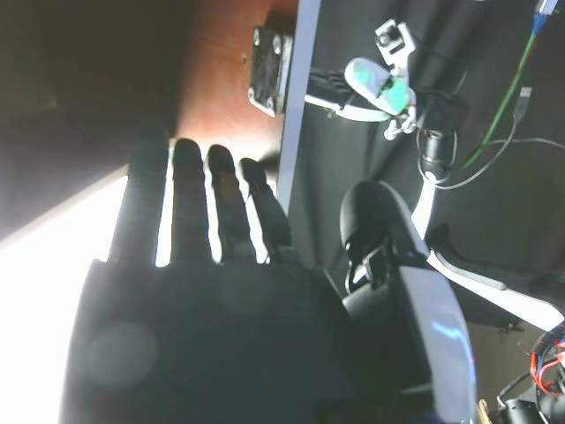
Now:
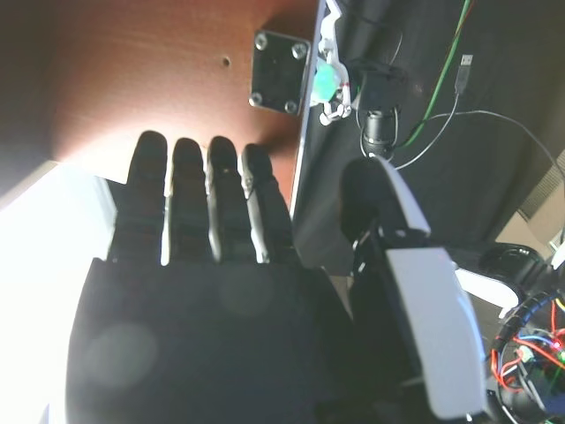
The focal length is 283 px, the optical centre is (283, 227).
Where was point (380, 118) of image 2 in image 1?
[440, 139]
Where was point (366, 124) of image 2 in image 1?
[426, 144]
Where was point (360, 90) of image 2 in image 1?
[425, 111]
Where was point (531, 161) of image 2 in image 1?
out of view
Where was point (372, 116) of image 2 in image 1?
[432, 136]
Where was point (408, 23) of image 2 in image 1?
[475, 64]
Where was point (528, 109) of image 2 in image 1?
out of view
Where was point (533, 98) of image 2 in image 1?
out of view
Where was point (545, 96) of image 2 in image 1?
out of view
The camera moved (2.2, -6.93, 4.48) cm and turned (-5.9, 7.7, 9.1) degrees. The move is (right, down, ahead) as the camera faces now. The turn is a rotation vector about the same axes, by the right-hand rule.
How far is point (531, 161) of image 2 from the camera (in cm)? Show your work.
Same point in image 1: out of view, so can't triangulate
Depth ≈ 97.1 cm
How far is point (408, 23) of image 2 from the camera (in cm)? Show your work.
Same point in image 1: (475, 64)
Lens distortion: too large to triangulate
Depth ≈ 73.3 cm
